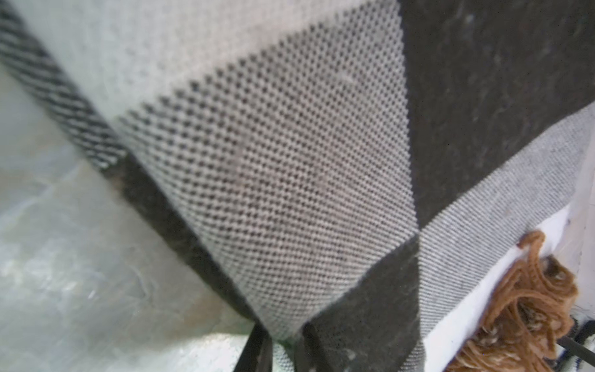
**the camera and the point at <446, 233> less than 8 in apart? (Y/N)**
Y.

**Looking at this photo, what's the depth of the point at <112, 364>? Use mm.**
66 mm.

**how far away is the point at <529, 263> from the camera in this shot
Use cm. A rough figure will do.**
The camera is 17 cm from the point at <529, 263>.

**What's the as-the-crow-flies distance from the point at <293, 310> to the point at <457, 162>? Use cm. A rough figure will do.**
About 8 cm.

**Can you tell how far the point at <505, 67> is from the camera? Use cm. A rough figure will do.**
The camera is 8 cm from the point at <505, 67>.

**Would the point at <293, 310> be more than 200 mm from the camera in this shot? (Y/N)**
N.

